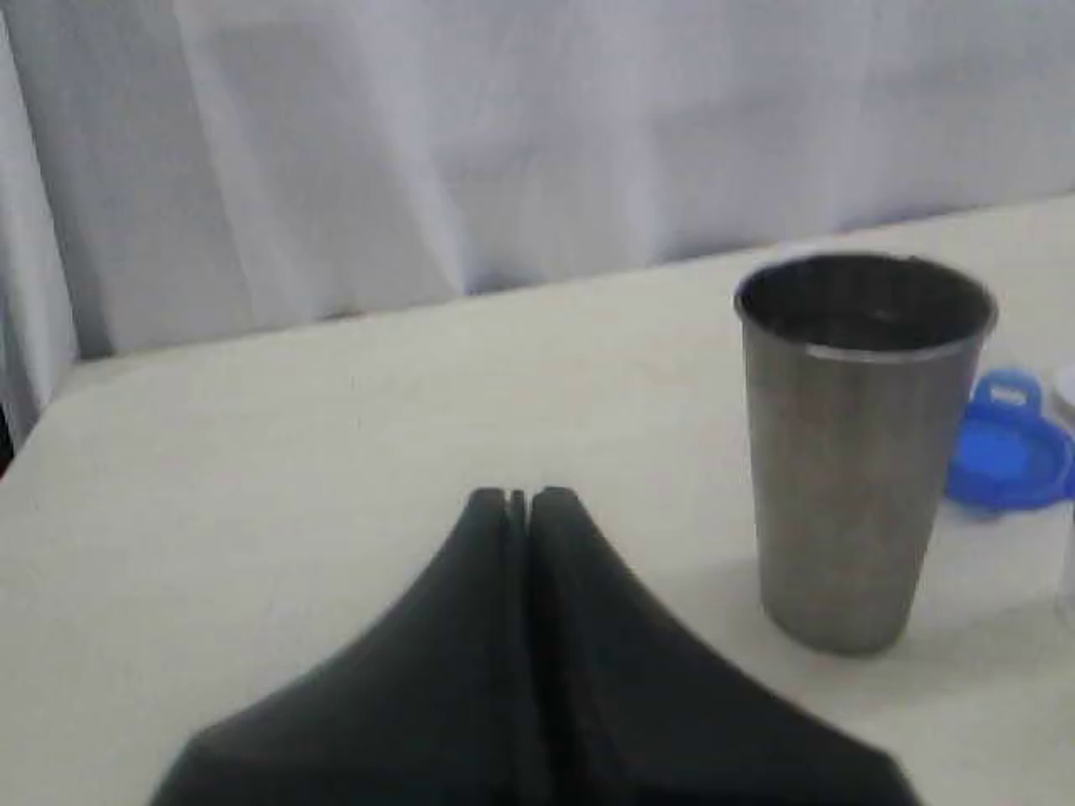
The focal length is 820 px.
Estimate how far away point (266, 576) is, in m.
0.431
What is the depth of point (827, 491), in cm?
30.1
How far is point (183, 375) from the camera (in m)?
0.653
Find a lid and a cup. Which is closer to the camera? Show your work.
Lid: at (1008, 449), depth ≈ 44.0 cm
Cup: at (854, 442), depth ≈ 28.6 cm
Compare the depths: 28.6 < 44.0
Closer: cup
